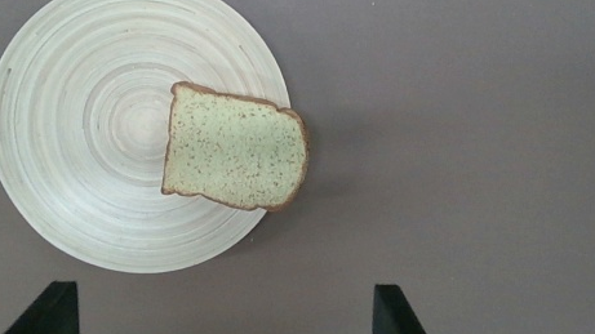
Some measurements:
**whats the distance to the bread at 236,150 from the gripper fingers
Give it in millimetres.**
Roughly 323 millimeters

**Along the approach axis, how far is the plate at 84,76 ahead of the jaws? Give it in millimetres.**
Roughly 345 millimeters

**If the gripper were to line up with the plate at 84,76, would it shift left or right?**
Left

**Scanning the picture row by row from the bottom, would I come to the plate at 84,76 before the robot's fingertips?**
No

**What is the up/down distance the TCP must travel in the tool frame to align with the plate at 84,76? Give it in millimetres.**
61 millimeters up

